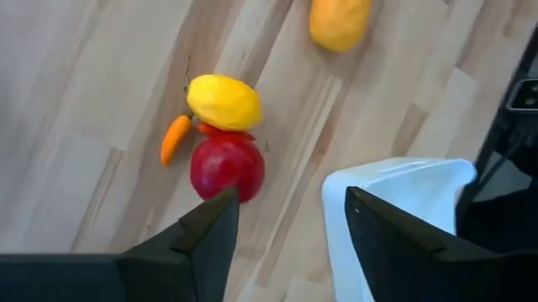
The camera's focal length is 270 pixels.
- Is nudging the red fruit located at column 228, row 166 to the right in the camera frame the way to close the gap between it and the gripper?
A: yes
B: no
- A: yes
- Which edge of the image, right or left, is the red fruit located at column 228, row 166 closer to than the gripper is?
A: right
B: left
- B: left
